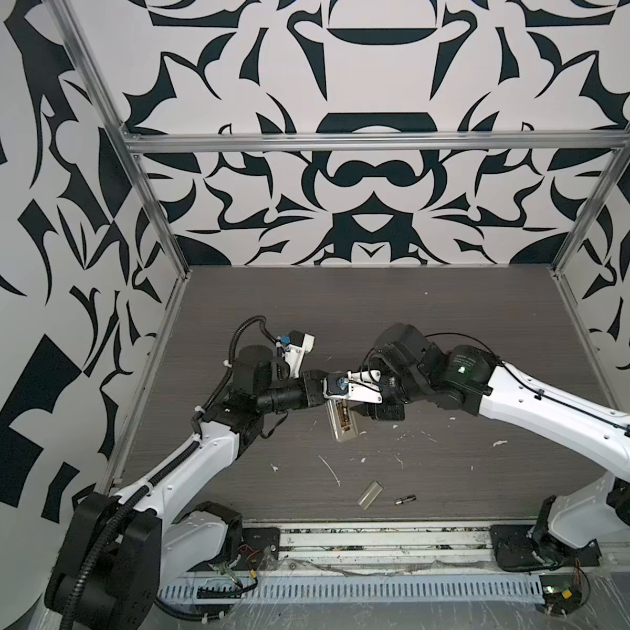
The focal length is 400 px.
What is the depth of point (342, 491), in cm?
82.5
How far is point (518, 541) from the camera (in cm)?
75.8
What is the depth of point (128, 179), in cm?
99.6
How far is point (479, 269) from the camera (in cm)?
124.3
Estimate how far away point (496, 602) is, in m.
0.706
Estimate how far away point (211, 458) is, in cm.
54.0
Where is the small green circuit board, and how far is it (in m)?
(562, 594), 0.714 m
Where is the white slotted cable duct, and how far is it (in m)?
(209, 586), 0.738 m
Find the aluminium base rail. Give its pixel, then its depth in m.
(337, 547), 0.765 m
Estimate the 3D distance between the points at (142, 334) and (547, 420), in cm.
99.3
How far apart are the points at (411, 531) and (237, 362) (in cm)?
48.7
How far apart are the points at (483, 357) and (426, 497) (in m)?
0.431
